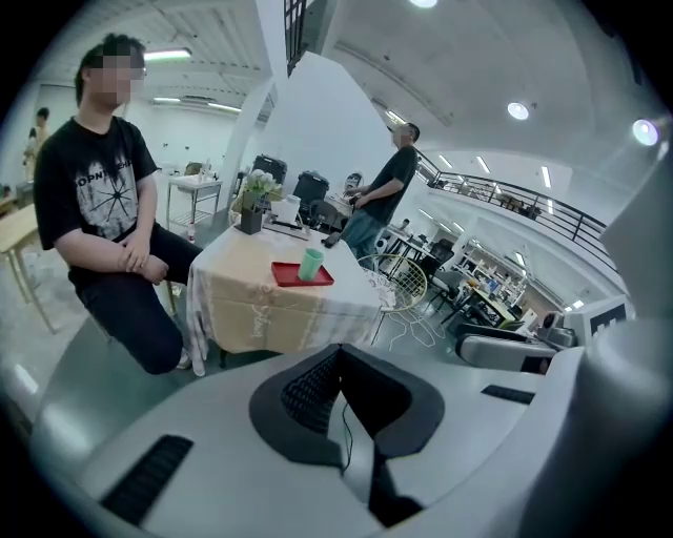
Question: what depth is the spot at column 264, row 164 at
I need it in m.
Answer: 2.13 m

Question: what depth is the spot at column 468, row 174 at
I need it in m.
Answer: 3.82 m

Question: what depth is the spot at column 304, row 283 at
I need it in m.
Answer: 0.46 m

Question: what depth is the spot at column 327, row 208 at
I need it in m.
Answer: 2.77 m

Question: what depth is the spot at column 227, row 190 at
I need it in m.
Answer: 2.07 m

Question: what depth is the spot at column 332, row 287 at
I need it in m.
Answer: 0.52 m

